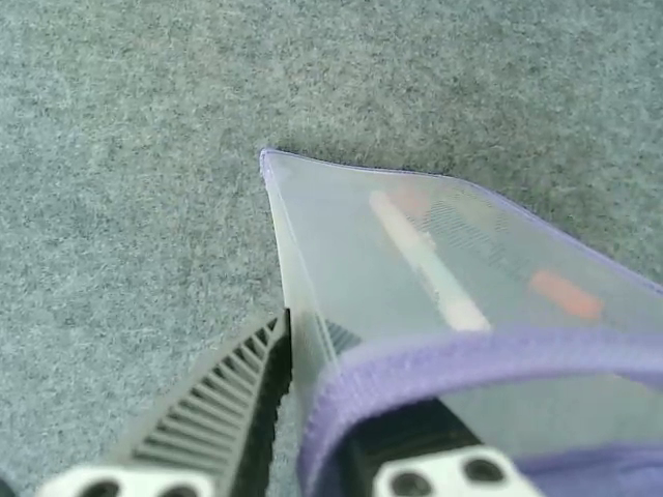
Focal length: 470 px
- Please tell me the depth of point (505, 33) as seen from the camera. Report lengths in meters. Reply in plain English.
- Point (505, 33) sits 0.298 m from the camera.
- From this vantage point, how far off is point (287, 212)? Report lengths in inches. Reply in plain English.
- The camera sees point (287, 212) at a depth of 9.0 in.
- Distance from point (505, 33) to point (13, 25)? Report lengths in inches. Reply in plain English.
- The vector from point (13, 25) to point (505, 33) has a length of 11.9 in.
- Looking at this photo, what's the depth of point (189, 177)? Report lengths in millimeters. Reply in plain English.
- The z-distance from the camera to point (189, 177) is 282 mm.
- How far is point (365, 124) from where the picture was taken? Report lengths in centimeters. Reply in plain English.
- From where the picture was taken, point (365, 124) is about 29.0 cm away.
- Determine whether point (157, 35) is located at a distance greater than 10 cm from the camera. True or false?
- True.
